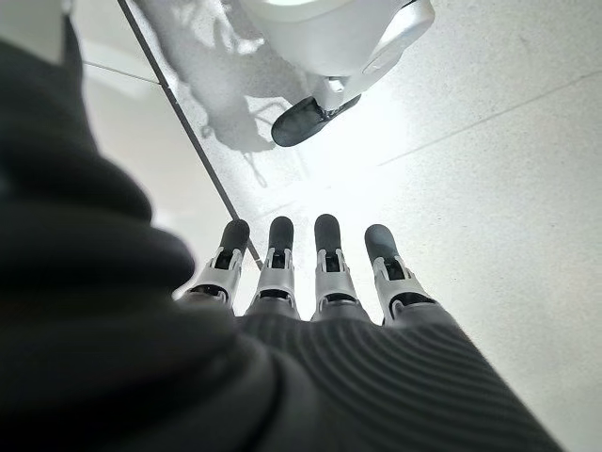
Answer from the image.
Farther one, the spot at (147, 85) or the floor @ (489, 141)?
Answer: the floor @ (489, 141)
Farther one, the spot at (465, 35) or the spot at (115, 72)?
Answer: the spot at (465, 35)
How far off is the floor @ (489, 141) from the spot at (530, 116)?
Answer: 3.3in
